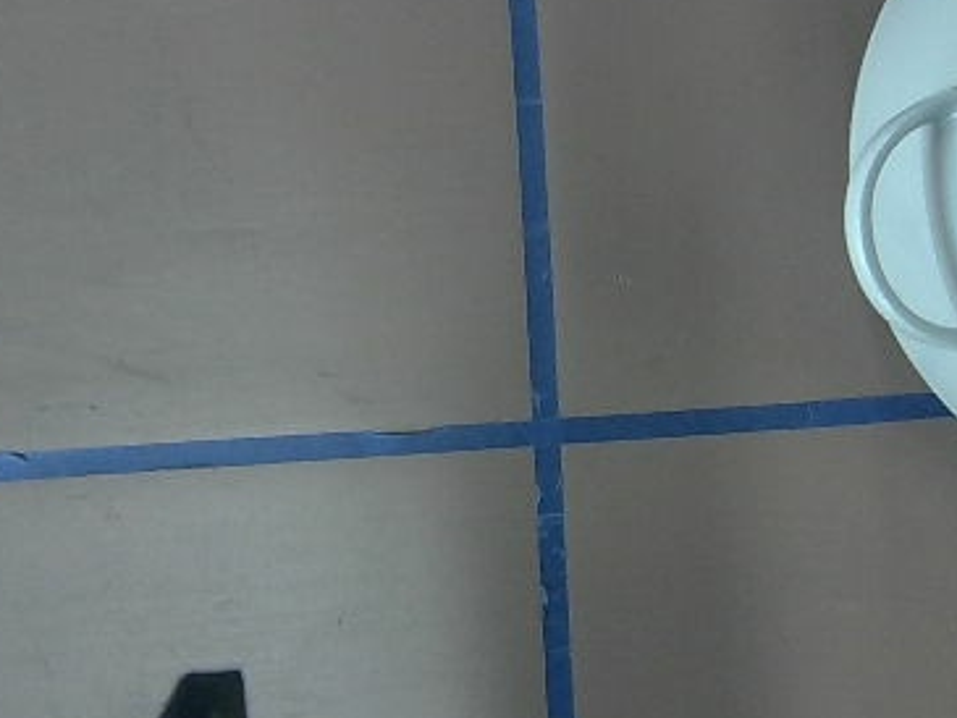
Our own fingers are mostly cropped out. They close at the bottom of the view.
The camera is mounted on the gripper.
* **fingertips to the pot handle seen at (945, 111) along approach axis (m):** 0.178
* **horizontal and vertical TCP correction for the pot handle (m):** 0.105 right and 0.079 up
